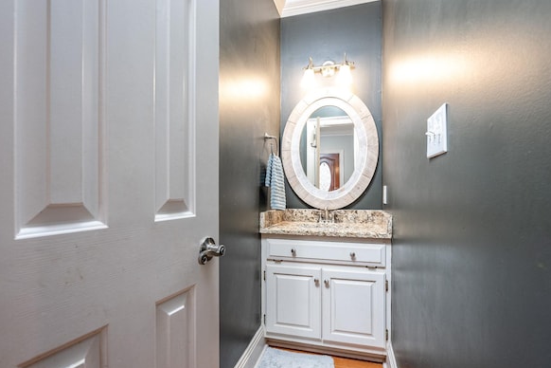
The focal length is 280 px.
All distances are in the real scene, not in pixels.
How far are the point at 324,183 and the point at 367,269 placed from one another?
0.78m

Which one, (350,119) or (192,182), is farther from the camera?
(350,119)

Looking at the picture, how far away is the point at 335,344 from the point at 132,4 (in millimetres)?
2035

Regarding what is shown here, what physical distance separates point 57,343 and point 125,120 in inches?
16.2

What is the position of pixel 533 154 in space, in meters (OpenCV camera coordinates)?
(0.35, -0.04, 0.39)

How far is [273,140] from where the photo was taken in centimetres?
218

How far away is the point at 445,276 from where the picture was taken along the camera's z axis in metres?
0.73

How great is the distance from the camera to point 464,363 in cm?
60

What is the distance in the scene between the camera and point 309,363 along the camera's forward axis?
178 cm

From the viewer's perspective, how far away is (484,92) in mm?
537

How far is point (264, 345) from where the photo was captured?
6.31 feet

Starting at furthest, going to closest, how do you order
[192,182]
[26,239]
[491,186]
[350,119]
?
[350,119] → [192,182] → [491,186] → [26,239]

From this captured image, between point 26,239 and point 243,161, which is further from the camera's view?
point 243,161

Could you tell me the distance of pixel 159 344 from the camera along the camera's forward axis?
649 mm

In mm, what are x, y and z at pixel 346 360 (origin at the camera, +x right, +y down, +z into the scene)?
(466, 1174, 1831)

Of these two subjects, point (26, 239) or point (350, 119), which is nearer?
point (26, 239)

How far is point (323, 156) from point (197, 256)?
170 cm

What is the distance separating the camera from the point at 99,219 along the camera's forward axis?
51 cm

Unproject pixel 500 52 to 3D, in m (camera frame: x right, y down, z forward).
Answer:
(0.38, -0.22, 0.48)

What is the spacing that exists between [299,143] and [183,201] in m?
1.71

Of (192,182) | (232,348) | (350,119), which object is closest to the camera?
(192,182)

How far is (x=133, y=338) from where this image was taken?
573mm

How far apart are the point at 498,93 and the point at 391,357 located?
1610mm
